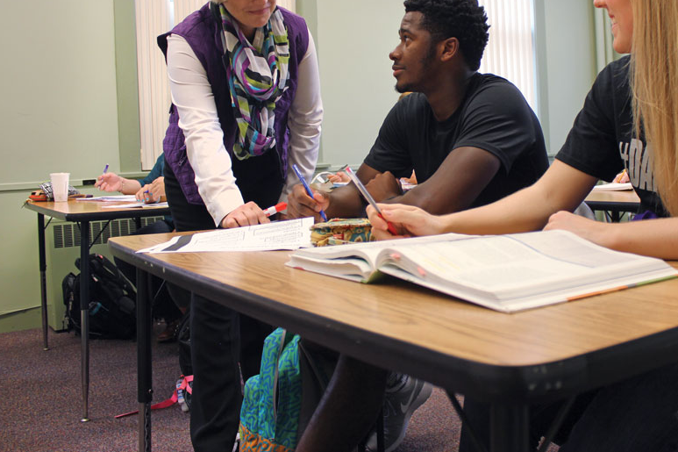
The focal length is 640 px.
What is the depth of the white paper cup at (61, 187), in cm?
308.4
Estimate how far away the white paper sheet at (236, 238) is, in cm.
119.0
